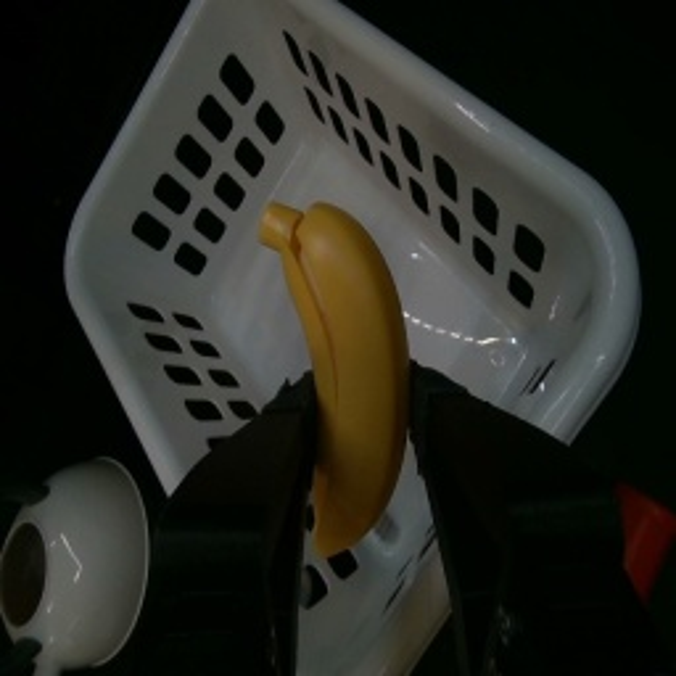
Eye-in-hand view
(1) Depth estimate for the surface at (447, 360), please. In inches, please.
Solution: 11.3
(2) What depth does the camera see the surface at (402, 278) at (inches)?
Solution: 12.3
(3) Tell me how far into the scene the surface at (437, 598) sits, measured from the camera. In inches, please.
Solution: 6.3
